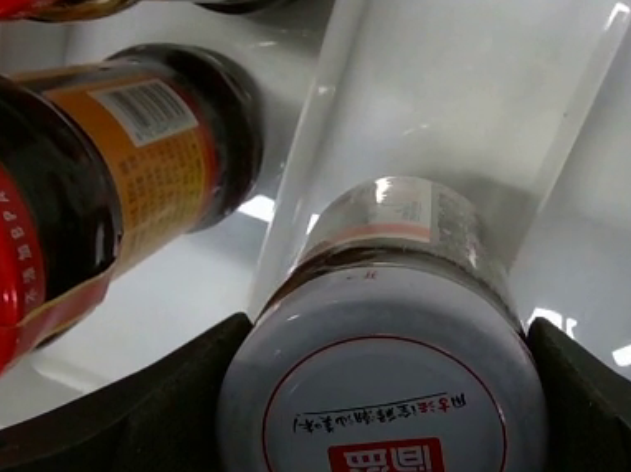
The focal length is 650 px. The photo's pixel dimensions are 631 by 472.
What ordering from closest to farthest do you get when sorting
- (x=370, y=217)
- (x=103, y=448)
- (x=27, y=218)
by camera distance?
(x=103, y=448) → (x=27, y=218) → (x=370, y=217)

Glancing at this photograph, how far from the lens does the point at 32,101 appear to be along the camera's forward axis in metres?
0.147

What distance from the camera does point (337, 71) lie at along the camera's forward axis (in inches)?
9.06

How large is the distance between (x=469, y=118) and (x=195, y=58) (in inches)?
3.69

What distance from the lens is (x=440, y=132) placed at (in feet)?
0.738

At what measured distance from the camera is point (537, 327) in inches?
5.18

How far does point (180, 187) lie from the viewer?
7.43 inches

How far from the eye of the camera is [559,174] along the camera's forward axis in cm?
21.7

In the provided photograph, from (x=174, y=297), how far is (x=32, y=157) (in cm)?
15.0

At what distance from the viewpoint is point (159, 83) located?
0.199 meters

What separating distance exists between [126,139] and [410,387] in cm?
9.9

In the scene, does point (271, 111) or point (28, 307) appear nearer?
point (28, 307)

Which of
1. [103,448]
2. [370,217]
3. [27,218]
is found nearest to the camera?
[103,448]

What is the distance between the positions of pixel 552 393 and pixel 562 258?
0.124 metres

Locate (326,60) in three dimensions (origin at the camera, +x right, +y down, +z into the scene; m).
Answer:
(0.004, -0.061, 0.229)

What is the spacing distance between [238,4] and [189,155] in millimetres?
51

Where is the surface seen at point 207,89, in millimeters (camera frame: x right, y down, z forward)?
(-33, -46, 213)

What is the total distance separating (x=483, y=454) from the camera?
111 millimetres

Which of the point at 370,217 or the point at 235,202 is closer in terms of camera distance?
the point at 370,217

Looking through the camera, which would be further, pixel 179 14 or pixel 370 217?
pixel 179 14

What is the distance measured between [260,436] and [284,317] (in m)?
0.023

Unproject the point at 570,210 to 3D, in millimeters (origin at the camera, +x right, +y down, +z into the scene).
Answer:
(90, -9, 220)

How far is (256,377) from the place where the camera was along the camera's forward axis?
0.376ft
